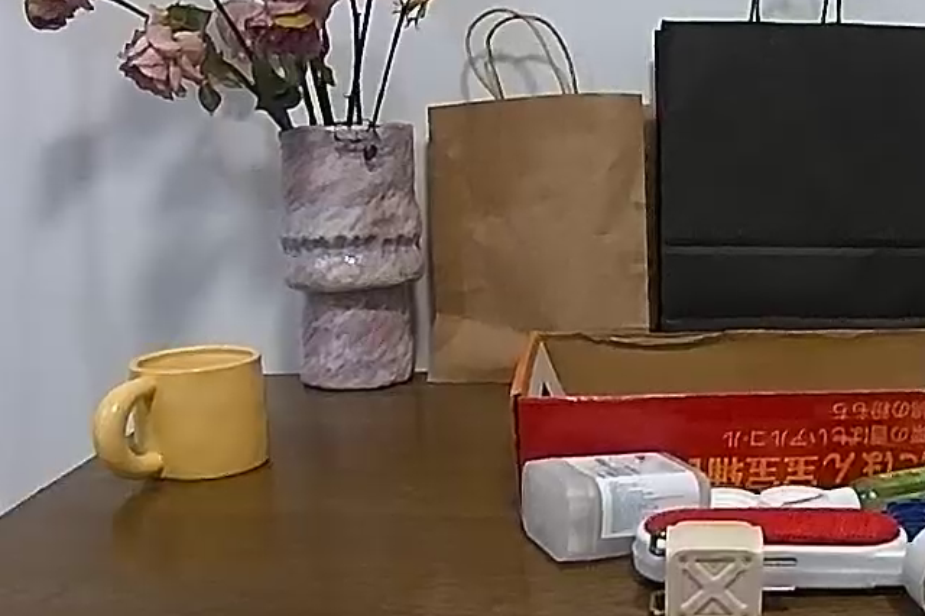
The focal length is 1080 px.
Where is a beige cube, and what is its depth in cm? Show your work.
Location: (716, 586)
Edge pixels: (664, 574), (764, 577)
Apparent size = √((764 - 664)² + (577 - 574)²) = 100 px
Real size ≈ 4.3 cm
Depth = focal length · real size / apparent size = 1080 · 4.3 / 100 = 46.4 cm
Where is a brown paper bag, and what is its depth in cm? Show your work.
Location: (535, 237)
Edge pixels: (428, 196), (646, 194)
Apparent size = √((646 - 428)² + (196 - 194)²) = 218 px
Real size ≈ 20.8 cm
Depth = focal length · real size / apparent size = 1080 · 20.8 / 218 = 103.0 cm
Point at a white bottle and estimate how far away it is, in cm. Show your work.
Location: (607, 506)
Edge pixels: (521, 512), (708, 502)
Apparent size = √((708 - 521)² + (512 - 502)²) = 187 px
Real size ≈ 9.7 cm
Depth = focal length · real size / apparent size = 1080 · 9.7 / 187 = 56.0 cm
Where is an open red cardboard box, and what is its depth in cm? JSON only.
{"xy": [788, 425], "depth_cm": 60.8}
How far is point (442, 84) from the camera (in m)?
1.02
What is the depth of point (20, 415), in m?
1.11
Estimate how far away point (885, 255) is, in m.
0.92
